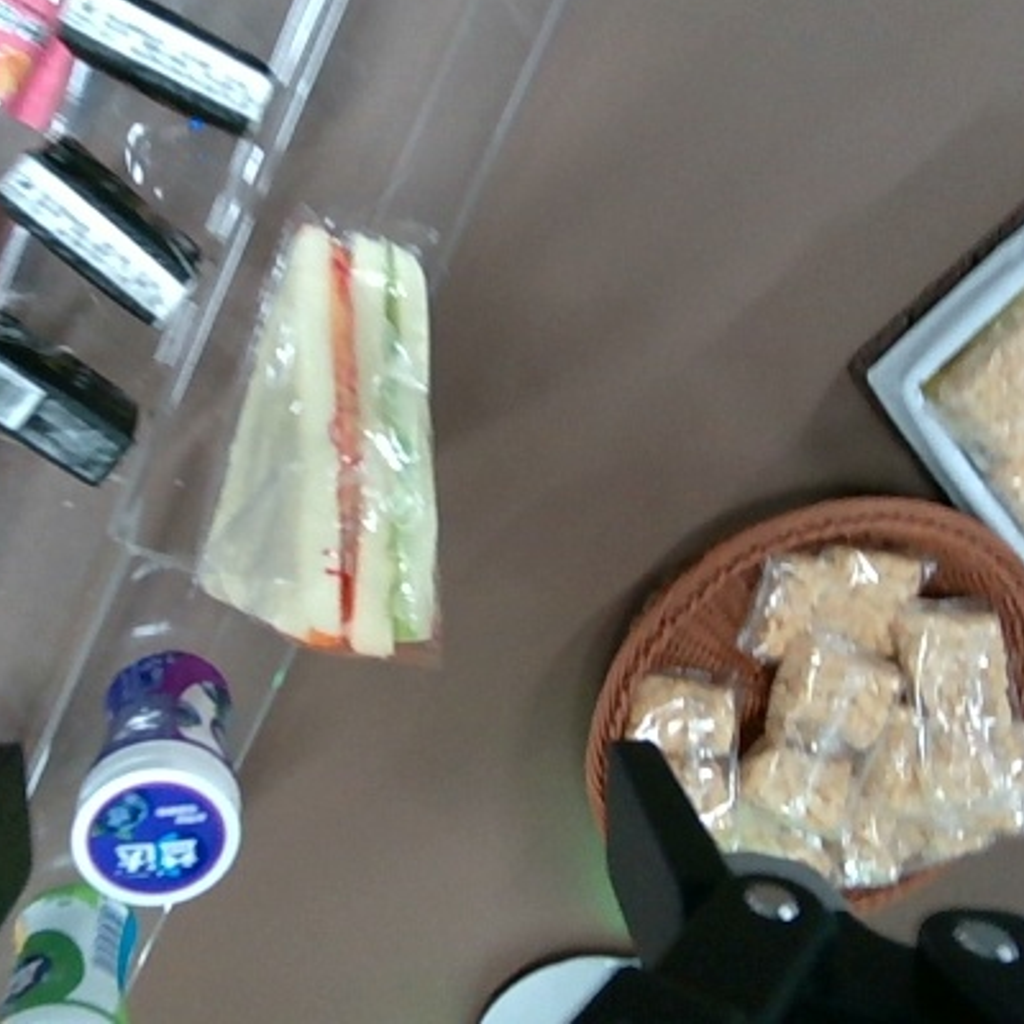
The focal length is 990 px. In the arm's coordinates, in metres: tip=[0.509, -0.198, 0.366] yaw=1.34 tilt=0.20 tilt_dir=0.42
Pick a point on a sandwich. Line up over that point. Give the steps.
Sandwich: pixel (321, 544)
Spot straight below the gripper: (295, 438)
Offset right in the picture ≈ 0.005 m
Offset up in the picture ≈ -0.026 m
Picture right, in the arm's axes = (cos(yaw), sin(yaw)) = (cos(1.34), sin(1.34)) = (0.229, 0.973)
Picture up, in the arm's axes = (-sin(yaw), cos(yaw)) = (-0.973, 0.229)
Move = offset right * picture right + offset up * picture up = 0.005 * (0.229, 0.973) + (-0.026) * (-0.973, 0.229) = (0.026, -0.001) m
New position = tip + move = (0.509, -0.198) + (0.026, -0.001) = (0.535, -0.199) m
Length of the move = sqrt(0.026^2 + (-0.001)^2) = 0.026 m
Already lined up (within 0.02 m)? 0.026 >= 0.02, so no
